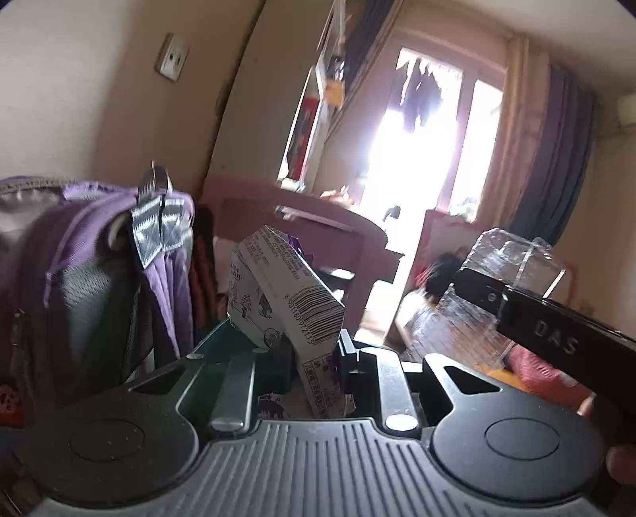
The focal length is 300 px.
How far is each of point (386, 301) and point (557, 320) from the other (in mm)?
2036

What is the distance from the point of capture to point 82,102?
10.69 inches

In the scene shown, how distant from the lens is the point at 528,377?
856 millimetres

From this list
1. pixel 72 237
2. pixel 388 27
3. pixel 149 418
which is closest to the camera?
pixel 149 418

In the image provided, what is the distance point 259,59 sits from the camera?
2.204 feet

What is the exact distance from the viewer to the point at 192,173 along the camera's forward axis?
696 millimetres

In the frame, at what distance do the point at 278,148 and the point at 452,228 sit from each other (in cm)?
154.1

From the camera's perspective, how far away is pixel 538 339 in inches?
3.82

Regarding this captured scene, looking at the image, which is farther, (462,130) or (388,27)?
(462,130)

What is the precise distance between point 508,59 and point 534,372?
2.248 meters

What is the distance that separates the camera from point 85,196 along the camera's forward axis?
0.186 meters

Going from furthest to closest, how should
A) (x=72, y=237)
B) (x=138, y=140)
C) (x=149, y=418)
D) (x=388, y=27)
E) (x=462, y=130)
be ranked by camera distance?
(x=462, y=130)
(x=388, y=27)
(x=138, y=140)
(x=72, y=237)
(x=149, y=418)

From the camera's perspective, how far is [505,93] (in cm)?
161.9

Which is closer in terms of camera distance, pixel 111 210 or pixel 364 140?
pixel 111 210

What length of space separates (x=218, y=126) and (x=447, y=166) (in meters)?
1.780

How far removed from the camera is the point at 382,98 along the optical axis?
5.914 feet

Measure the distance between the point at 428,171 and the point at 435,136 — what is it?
28.4 centimetres

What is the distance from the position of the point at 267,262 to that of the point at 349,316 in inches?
26.95

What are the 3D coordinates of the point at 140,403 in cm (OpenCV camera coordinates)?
(-4.4, 3.5, 6.1)

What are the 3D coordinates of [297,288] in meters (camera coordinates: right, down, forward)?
(-0.007, 0.009, 0.113)

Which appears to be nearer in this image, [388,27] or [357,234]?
[357,234]

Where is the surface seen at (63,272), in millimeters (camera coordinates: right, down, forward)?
(-168, 5, 147)

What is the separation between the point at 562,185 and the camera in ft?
5.537
